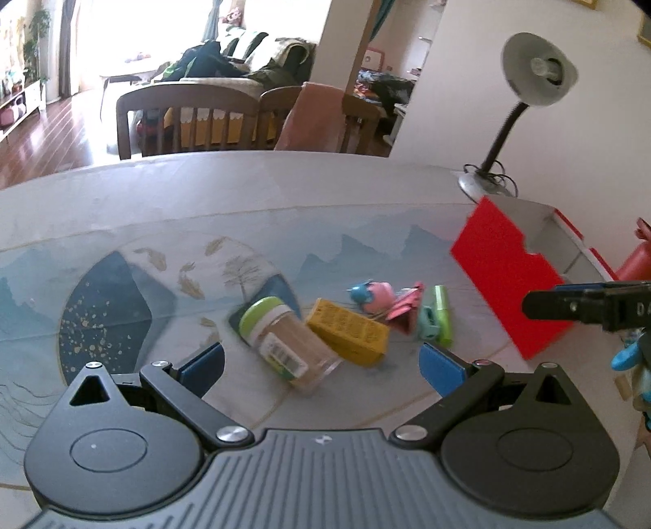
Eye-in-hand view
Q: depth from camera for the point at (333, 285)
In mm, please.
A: 332 millimetres
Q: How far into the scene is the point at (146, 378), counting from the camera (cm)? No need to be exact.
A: 8 centimetres
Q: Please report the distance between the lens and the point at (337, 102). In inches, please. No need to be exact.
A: 36 inches
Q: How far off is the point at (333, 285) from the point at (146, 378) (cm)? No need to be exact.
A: 26 centimetres
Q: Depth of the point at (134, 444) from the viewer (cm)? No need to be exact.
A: 5 centimetres
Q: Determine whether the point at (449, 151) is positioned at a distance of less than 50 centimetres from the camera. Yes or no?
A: No
